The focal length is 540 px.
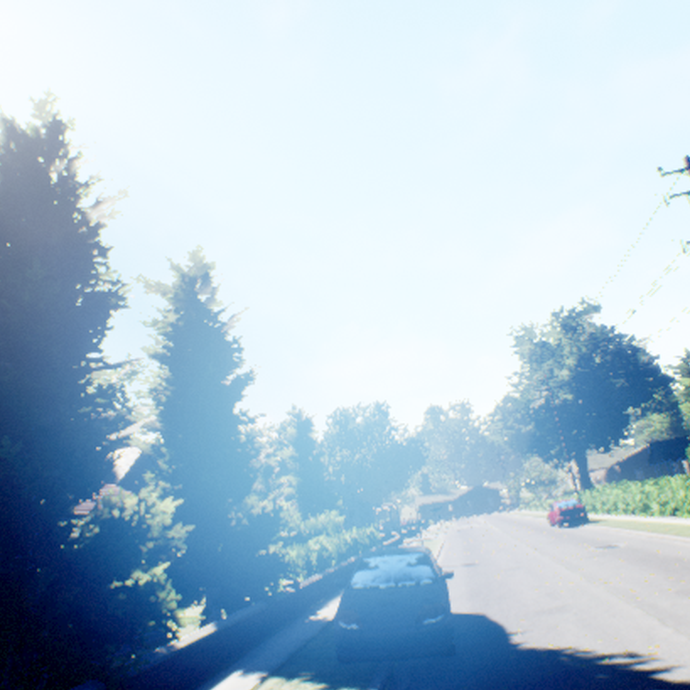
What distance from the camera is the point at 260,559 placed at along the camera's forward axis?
44.8 ft

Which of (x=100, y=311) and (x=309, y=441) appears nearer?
(x=100, y=311)

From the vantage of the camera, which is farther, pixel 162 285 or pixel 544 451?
pixel 544 451

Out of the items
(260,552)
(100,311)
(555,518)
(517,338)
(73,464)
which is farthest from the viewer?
(517,338)

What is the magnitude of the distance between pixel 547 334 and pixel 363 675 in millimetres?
58910

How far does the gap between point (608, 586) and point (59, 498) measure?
1167cm

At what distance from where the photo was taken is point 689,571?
41.0 ft

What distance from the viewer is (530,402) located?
68132 millimetres

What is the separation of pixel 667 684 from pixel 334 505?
55.7 meters

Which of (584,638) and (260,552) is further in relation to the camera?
(260,552)

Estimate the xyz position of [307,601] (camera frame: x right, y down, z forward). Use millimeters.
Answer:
(-1106, 7798, 16371)

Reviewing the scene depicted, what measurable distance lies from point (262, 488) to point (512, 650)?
72.6 metres

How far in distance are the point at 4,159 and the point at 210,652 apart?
9719 mm

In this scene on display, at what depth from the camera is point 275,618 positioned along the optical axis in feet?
44.5

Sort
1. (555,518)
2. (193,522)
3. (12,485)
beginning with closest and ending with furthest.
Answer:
(12,485) < (193,522) < (555,518)

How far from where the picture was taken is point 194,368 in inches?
583

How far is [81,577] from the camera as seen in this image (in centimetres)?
810

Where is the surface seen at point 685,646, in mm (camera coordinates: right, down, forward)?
(4620, 4097, 7145)

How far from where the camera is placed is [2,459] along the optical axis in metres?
8.24

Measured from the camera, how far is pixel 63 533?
28.5 feet

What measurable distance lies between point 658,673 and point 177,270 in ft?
48.6

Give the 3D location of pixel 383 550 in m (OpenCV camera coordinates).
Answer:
(0.79, 4.16, 10.84)

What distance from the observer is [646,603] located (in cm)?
1001
